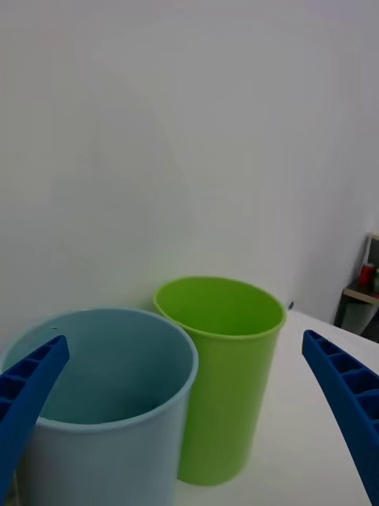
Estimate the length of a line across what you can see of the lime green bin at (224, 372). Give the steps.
Physical span: about 26.0 cm
Opposite edges: (215, 277), (242, 468)
Span in the image = sqrt((242 - 215)^2 + (468 - 277)^2) = 193 px
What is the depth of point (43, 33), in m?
0.26
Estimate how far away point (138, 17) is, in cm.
31.4
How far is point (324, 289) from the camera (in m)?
1.17
